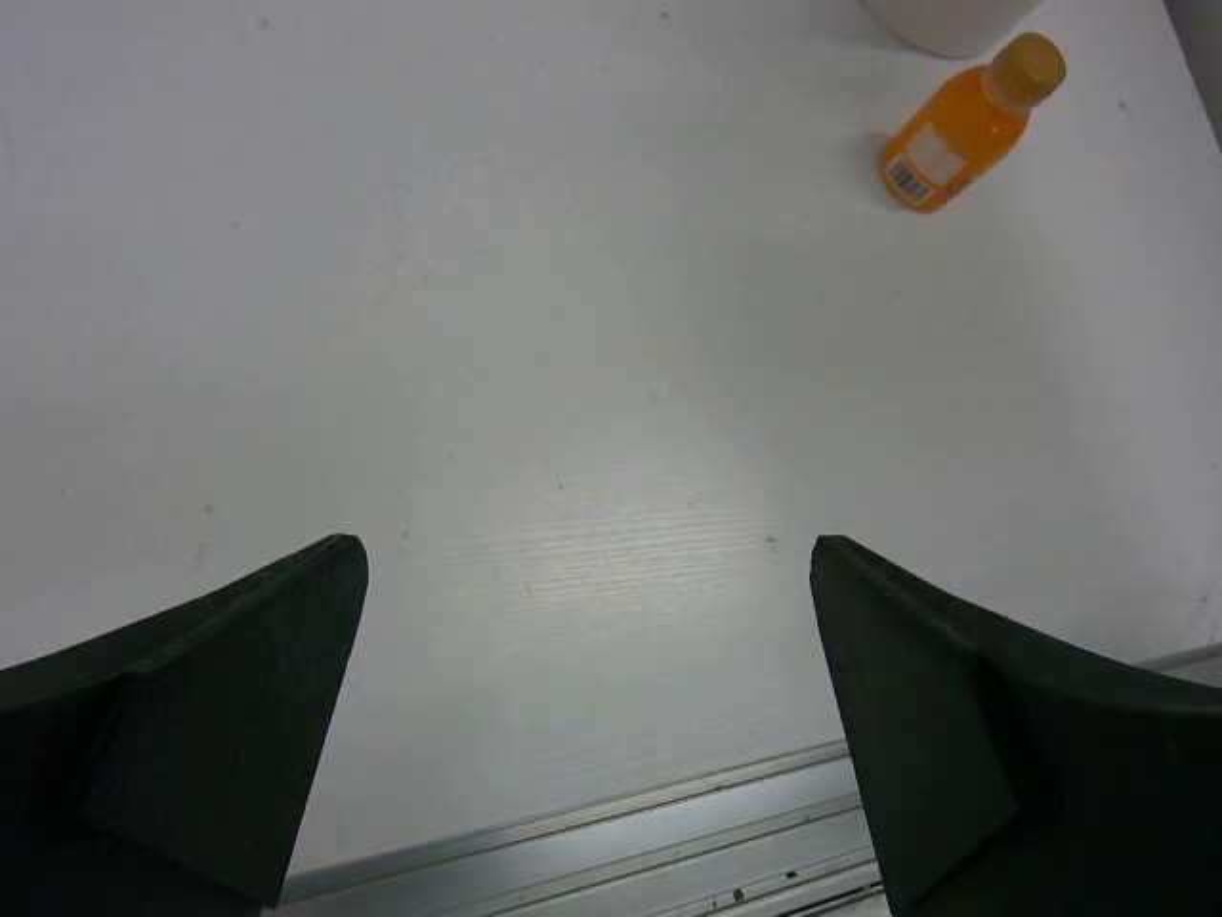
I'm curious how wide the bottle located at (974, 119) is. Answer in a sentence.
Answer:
In reality, the bottle located at (974, 119) is 0.059 meters wide.
